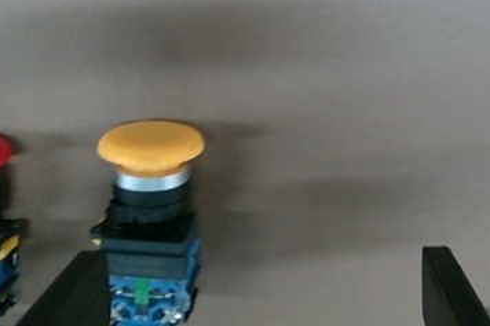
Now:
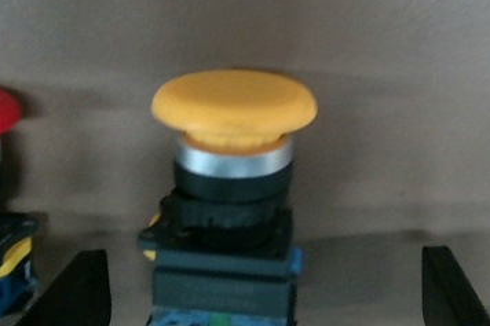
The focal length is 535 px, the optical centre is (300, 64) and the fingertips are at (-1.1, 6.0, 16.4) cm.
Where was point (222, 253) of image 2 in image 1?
[143, 239]
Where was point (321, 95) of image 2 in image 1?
[212, 136]
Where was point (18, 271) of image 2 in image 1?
[9, 258]
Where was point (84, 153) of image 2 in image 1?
[55, 177]
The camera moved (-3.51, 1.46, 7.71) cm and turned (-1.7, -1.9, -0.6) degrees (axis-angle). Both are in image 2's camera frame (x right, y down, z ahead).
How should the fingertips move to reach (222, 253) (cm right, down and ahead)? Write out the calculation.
Same point in image 1: (143, 239)
Lens distortion: small
Corrected for the turn = (143, 239) rotated by (1.7, 1.9, 0.6) degrees = (162, 219)
Shift in x = 162 - 222 = -60 px
Pixels from centre = 162 - 300 = -138 px
Depth = (focal length * move right - pixels from centre * move ahead) / shift = (535 * (-3.51) - (-138) * 7.71) / (-60) = (-1877.85 - (-1063.98)) / (-60) = -813.87 / (-60) = 13.6 cm
Right of the camera = (x - centre x) * depth / focal length = (222 - 300) * 13.6 / 535 = -2.0 cm
Down from the camera = (y - centre y) * depth / focal length = (253 - 64) * 13.6 / 535 = 4.8 cm
Offset = (right, down, depth) - fingertips = (-2.0, 4.8, 13.6) - (-1.1, 6.0, 16.4) = (-0.9, -1.2, -2.8) cm
If I closed now, would that point be between the fingertips? maybe
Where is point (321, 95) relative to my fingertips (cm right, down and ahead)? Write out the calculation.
Same point in image 1: (212, 136)
Lens distortion: small
Corrected for the turn = (212, 136) rotated by (1.7, 1.9, 0.6) degrees = (230, 119)
Shift in x = 230 - 321 = -91 px
Pixels from centre = 230 - 300 = -70 px
Depth = (focal length * move right - pixels from centre * move ahead) / shift = (535 * (-3.51) - (-70) * 7.71) / (-91) = (-1877.85 - (-539.7)) / (-91) = -1338.15 / (-91) = 14.7 cm
Right of the camera = (x - centre x) * depth / focal length = (321 - 300) * 14.7 / 535 = 0.6 cm
Down from the camera = (y - centre y) * depth / focal length = (95 - 64) * 14.7 / 535 = 0.9 cm
Offset = (right, down, depth) - fingertips = (0.6, 0.9, 14.7) - (-1.1, 6.0, 16.4) = (1.7, -5.1, -1.7) cm
If I closed now, would that point be between the fingertips? no
